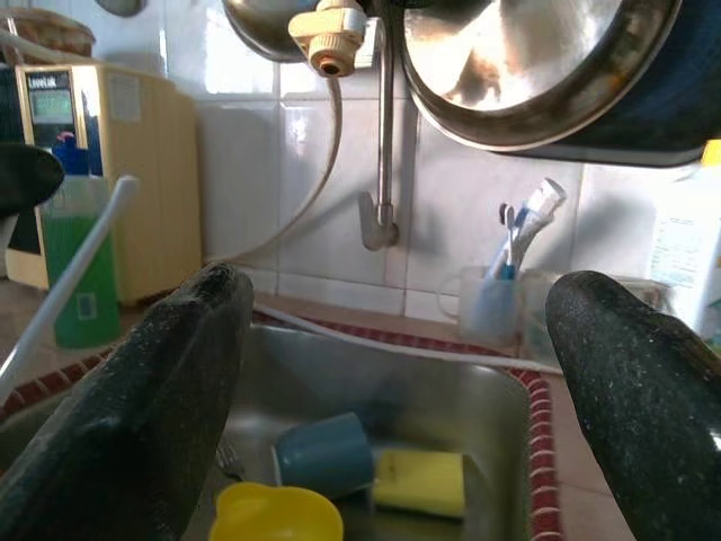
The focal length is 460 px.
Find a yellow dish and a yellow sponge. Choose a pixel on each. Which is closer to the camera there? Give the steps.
Yellow dish: at (276, 512), depth ≈ 40.2 cm
Yellow sponge: at (419, 478), depth ≈ 47.2 cm
Depths: 40.2 < 47.2
Answer: yellow dish
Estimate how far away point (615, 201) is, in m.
0.48
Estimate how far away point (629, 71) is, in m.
0.40
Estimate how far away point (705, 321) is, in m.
0.39
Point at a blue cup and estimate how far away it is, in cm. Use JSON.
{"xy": [323, 455], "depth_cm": 45.4}
